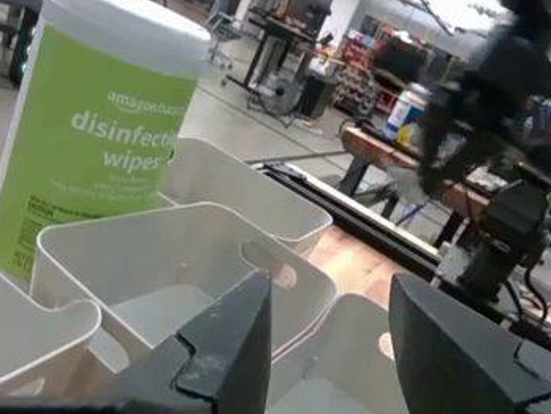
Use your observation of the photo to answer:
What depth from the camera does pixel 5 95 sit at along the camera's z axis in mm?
3159

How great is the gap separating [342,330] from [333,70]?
4716 mm

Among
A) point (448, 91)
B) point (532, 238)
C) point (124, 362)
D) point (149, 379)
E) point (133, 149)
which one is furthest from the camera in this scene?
point (532, 238)

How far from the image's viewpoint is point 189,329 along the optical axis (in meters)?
0.079

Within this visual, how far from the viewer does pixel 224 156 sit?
1.949ft

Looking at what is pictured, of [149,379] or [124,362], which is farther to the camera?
[124,362]

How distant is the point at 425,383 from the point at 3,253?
1.109ft

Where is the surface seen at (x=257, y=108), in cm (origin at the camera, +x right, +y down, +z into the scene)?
(-17.2, -94.0, 495.6)

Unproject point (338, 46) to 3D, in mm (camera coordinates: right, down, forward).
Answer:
(589, -1498, 4819)

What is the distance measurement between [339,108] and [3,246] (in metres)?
4.849

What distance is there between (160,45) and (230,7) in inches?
196.13

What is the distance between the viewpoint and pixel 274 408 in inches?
14.20

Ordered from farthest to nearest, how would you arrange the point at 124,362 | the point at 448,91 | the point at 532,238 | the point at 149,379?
1. the point at 532,238
2. the point at 448,91
3. the point at 124,362
4. the point at 149,379

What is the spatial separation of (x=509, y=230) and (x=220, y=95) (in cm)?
442.2

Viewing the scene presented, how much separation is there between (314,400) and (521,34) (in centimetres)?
32.9

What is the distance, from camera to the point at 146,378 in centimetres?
6.3

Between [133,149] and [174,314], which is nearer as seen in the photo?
[133,149]

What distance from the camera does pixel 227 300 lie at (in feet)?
0.295

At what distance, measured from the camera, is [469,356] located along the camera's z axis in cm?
7.0

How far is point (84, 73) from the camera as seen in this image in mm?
303

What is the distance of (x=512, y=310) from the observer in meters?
0.711

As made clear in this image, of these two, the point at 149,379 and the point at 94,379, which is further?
the point at 94,379

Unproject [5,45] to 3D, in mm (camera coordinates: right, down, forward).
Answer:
(-1892, -1131, 3639)
